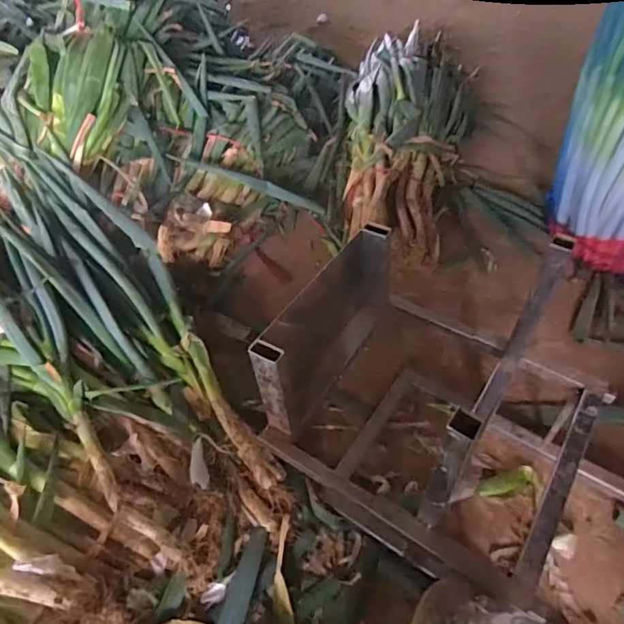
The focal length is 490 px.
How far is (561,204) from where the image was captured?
3.755 ft

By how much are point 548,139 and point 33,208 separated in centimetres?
146.1

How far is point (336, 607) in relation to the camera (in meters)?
0.706

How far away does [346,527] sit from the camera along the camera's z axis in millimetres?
780

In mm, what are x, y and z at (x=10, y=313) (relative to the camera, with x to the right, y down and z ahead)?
(-580, 2, 936)

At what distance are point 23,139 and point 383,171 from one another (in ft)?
2.905

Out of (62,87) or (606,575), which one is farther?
(62,87)

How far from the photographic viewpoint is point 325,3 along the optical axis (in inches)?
89.25

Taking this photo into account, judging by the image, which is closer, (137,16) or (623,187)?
(623,187)

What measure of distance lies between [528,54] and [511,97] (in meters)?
0.330

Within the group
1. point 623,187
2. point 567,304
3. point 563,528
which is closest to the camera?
point 563,528

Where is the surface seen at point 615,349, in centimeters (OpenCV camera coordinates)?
(62.0, 7.6, 99.3)

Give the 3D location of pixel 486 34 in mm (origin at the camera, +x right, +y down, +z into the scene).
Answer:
(727, -1159, 2030)

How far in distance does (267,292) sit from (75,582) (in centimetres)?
66.0

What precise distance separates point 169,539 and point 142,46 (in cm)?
118.0

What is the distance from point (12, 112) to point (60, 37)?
8.52 inches

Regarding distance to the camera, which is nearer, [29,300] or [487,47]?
[29,300]

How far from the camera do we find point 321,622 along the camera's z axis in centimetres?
69.5

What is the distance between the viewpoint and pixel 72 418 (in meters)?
0.833

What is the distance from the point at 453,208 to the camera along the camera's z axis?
4.351ft

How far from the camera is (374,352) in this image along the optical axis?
3.362 feet

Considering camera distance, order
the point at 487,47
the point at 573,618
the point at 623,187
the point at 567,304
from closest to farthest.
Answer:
the point at 573,618, the point at 623,187, the point at 567,304, the point at 487,47

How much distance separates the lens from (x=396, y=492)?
822 mm
